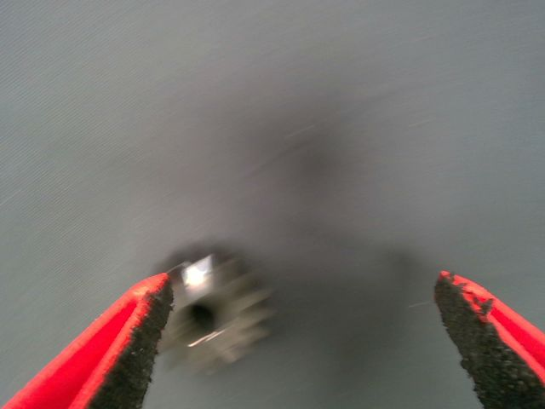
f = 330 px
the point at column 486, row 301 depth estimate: 3.1 inches
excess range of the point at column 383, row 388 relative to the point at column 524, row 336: 3.9 inches
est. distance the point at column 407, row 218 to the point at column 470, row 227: 1.3 inches
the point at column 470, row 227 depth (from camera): 6.2 inches
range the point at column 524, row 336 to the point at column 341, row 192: 3.4 inches
